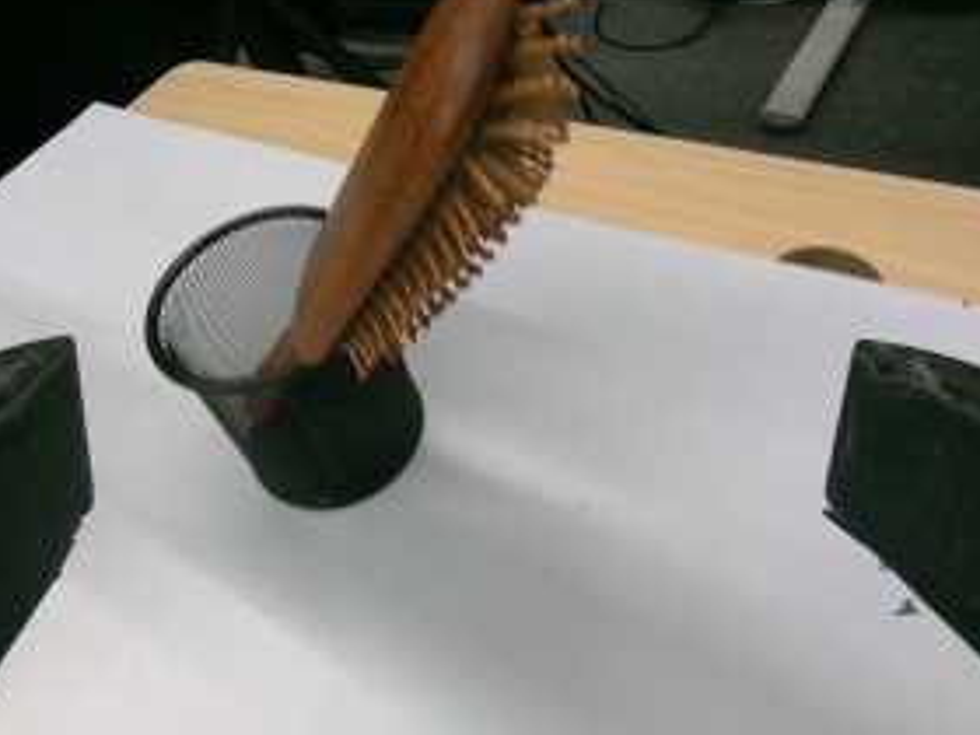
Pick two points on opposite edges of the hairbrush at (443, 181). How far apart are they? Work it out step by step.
Physical span ~ 11.0 cm
Endpoints: (352, 359), (535, 5)
Span in the image = sqrt((535 - 352)**2 + (359 - 5)**2) = 399 px
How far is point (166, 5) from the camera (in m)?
1.58
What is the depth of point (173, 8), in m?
1.60
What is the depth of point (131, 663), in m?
0.30
